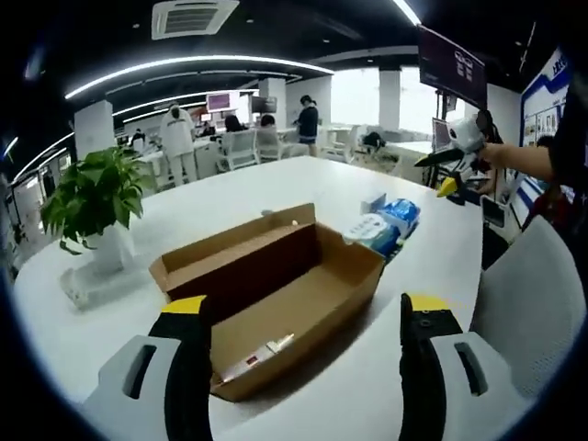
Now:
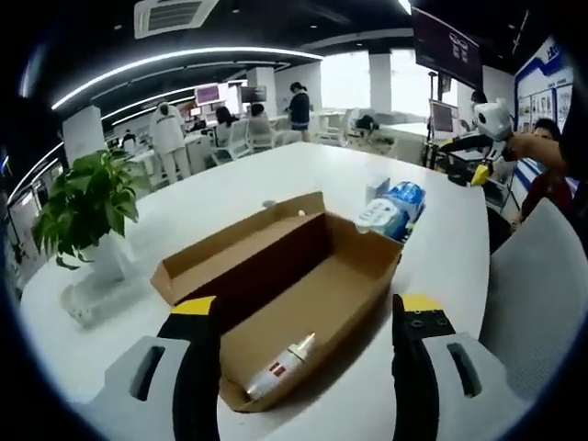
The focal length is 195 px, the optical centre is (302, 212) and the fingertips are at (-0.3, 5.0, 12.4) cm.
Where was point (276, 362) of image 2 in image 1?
[253, 356]
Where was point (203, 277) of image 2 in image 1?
[197, 272]
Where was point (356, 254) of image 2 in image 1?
[343, 265]
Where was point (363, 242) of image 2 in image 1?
[350, 253]
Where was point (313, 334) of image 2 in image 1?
[292, 335]
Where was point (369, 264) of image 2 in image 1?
[353, 274]
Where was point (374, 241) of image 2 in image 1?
[361, 253]
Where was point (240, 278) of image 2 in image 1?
[230, 278]
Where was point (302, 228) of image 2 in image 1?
[291, 236]
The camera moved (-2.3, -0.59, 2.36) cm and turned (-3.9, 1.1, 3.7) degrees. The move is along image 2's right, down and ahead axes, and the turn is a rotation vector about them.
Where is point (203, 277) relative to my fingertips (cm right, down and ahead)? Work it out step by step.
Match in image 1: (197, 272)
Lens distortion: too large to triangulate
Estimated depth ≈ 24.3 cm
Right of the camera ≈ -14.2 cm
Down from the camera ≈ 9.3 cm
From the fingertips = (right, down, depth) − fingertips = (-14.2, 9.3, 24.3) − (-0.3, 5.0, 12.4) = (-13.9, 4.3, 11.9) cm
Between the fingers? no
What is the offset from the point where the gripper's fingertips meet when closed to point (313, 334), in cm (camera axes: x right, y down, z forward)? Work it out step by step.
Match in image 1: (292, 335)
Lens distortion: too large to triangulate
Estimated depth ≈ 21.9 cm
Right of the camera ≈ 1.5 cm
Down from the camera ≈ 16.1 cm
From the fingertips = (right, down, depth) − fingertips = (1.5, 16.1, 21.9) − (-0.3, 5.0, 12.4) = (1.8, 11.1, 9.5) cm
Between the fingers? no
